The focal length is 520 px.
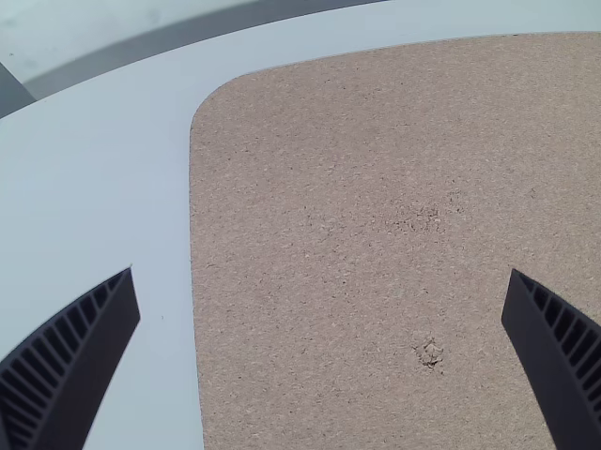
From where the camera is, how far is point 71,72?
715mm

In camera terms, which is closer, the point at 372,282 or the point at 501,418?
the point at 501,418

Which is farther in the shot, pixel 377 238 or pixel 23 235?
pixel 23 235

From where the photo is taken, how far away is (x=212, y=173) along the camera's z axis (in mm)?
299

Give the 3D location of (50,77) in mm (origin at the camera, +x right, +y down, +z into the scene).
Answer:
(-458, -263, 712)

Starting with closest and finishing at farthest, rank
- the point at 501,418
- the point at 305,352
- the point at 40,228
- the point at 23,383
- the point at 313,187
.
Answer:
the point at 23,383 < the point at 501,418 < the point at 305,352 < the point at 313,187 < the point at 40,228

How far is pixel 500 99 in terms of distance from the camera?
0.285 metres

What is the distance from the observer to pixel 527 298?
0.379 feet

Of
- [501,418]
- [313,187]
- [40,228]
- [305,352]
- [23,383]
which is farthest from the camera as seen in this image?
[40,228]

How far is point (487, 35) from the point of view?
0.305m

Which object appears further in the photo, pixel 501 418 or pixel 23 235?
pixel 23 235

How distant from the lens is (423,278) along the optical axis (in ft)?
0.844

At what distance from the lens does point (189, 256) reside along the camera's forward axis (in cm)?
28.6

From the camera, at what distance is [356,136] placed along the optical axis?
29.1 centimetres

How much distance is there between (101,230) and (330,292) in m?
0.153

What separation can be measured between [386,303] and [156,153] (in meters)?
0.173

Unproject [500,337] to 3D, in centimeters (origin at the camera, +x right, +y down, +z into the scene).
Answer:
(8.8, 5.1, 24.1)

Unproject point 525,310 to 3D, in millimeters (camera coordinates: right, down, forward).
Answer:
(49, 19, 117)

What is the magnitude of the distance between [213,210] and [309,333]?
0.090 meters

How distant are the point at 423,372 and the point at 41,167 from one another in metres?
0.300

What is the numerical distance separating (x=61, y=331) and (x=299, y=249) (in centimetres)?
18.5

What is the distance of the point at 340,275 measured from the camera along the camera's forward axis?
0.265 meters

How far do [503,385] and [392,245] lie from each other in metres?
0.094
